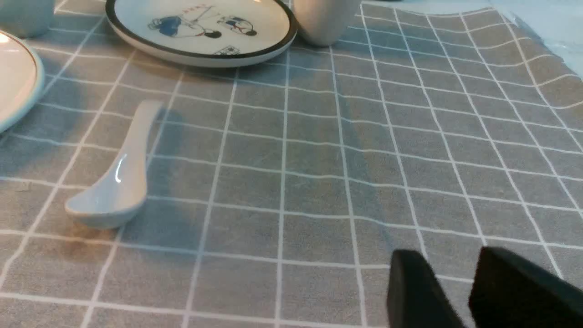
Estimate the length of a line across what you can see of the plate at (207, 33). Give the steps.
True size ~ 17.5 cm
Edge pixels: (117, 33), (296, 33)
Apparent size = 296 - 117 = 179 px
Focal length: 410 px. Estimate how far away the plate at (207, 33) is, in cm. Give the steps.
Depth = focal length * true size / apparent size = 410 * 17.5 / 179 = 40.1 cm
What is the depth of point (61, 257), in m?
0.234
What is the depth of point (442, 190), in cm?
33.5
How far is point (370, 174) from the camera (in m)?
0.333
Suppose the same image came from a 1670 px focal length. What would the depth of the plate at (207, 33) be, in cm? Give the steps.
Depth = focal length * true size / apparent size = 1670 * 17.5 / 179 = 163.3 cm
